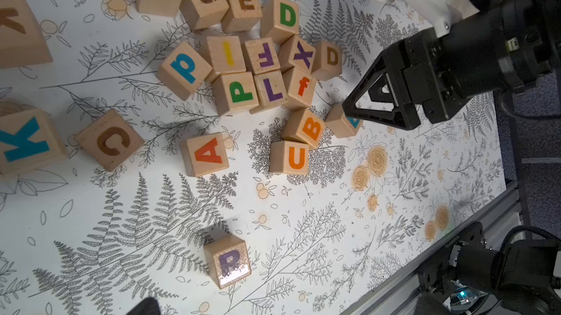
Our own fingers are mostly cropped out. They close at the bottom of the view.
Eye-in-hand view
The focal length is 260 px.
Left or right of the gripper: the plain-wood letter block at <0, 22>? Left.
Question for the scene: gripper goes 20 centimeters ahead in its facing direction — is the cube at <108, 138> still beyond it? No.
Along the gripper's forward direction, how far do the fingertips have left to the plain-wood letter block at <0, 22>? ~10.6 centimeters.
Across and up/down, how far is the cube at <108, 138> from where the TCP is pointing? Left by 11.9 centimeters; up by 2.0 centimeters.
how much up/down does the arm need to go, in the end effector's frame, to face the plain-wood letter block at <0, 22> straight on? Up by 8.6 centimeters.
